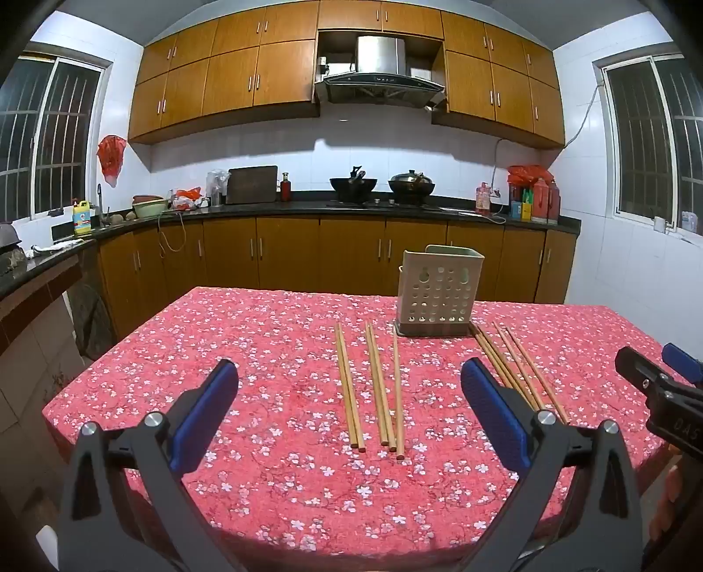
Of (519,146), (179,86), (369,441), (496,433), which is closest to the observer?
(496,433)

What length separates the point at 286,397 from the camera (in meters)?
0.292

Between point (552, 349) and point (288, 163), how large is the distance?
6.753ft

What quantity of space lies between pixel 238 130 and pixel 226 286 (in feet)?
4.255

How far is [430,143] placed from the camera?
1.870 m

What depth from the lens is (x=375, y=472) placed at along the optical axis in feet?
0.660

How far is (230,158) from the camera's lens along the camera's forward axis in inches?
74.18

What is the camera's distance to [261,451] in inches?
8.43

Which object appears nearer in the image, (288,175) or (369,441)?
(369,441)

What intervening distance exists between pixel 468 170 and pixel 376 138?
0.797 meters

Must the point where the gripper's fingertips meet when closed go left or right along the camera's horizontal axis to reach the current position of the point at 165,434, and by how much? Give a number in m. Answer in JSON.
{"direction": "left", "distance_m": 0.056}

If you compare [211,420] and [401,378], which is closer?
[211,420]

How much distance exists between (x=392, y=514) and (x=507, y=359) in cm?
30.7

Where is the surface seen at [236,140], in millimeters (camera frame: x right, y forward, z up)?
(-938, 1839, 1200)

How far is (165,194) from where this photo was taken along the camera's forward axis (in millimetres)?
1943

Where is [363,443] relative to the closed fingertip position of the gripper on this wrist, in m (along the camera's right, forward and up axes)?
(0.013, 0.098, -0.116)

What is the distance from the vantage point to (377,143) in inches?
73.87

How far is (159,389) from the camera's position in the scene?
267mm

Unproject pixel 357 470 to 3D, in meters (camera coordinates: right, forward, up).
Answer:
(0.006, 0.204, -0.165)

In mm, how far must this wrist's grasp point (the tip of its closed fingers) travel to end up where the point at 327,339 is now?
304

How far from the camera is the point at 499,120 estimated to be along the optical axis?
4.789 feet

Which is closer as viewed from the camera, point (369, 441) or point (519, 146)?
point (369, 441)

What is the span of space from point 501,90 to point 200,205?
2.527 m

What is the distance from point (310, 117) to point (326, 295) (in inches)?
70.91

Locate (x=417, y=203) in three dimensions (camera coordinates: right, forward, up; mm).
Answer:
(452, 1735, 567)

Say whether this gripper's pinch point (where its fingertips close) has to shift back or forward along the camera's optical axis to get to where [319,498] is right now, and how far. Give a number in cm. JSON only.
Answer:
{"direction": "forward", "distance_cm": 4.2}

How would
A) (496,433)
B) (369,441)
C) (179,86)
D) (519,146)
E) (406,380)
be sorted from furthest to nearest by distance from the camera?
(519,146) → (179,86) → (406,380) → (369,441) → (496,433)
